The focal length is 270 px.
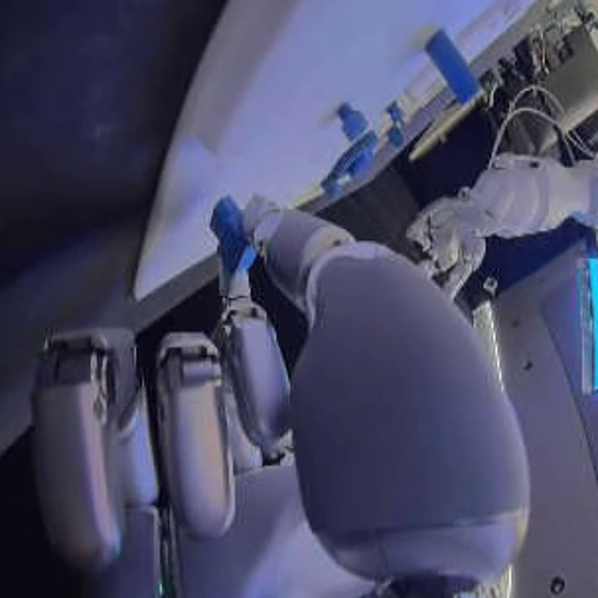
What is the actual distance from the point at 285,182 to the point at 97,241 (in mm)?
138

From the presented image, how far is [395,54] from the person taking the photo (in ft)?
0.36

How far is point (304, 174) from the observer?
0.22 m

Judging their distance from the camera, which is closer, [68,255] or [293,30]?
[293,30]

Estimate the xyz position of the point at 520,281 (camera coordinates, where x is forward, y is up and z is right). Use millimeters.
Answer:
(2188, 163, 2272)

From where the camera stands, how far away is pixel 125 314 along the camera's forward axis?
7.01 inches

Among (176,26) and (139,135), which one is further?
(139,135)

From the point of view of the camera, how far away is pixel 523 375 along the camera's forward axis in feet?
4.95

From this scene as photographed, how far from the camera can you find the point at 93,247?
9.4 cm

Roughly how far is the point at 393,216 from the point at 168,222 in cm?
195.6

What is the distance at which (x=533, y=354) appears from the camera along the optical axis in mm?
1540

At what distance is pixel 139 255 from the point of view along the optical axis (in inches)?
5.27

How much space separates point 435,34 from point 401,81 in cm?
6.6

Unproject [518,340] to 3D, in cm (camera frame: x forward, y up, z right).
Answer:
(177.0, -26.5, 182.6)

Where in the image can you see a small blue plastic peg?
[231, 220]

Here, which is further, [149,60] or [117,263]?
[117,263]

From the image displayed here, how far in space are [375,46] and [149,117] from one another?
0.09 m

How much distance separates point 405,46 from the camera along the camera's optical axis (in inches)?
4.15
